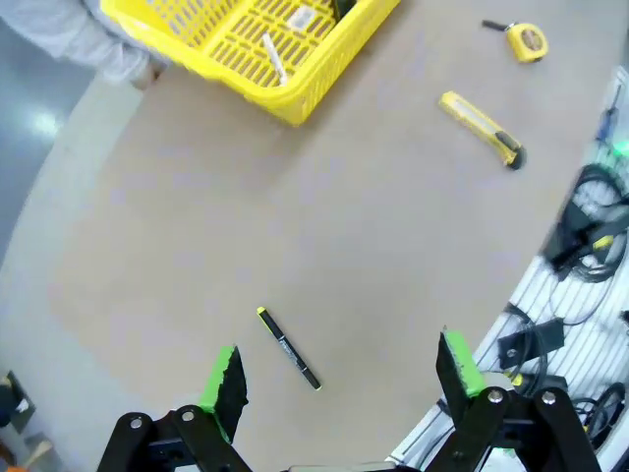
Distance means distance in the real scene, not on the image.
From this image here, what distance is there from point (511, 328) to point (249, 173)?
51.7cm

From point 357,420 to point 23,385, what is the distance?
204.5 centimetres

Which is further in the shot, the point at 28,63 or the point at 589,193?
the point at 28,63

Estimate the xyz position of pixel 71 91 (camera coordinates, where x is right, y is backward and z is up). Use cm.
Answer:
(-126.0, -144.0, 76.8)

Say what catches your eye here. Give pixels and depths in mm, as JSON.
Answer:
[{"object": "yellow-and-black utility knife", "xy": [482, 127], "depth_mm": 422}, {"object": "white-barrelled marker", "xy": [273, 58], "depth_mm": 424}]

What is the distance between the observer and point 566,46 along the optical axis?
415 mm

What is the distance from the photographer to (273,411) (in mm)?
450

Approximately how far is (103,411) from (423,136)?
1.78 m

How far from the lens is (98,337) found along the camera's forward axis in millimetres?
469

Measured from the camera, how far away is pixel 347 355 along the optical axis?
44.5cm

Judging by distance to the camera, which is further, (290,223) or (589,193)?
(589,193)

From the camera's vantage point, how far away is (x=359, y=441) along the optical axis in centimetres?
44.2

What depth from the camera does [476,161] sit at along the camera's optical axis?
43.1 cm

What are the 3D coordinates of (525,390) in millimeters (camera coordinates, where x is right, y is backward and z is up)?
(393, -535, -280)

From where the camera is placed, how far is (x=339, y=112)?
0.44 metres

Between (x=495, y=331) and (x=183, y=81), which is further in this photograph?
(x=495, y=331)

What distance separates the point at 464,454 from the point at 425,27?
1.707ft

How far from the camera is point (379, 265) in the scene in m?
0.44
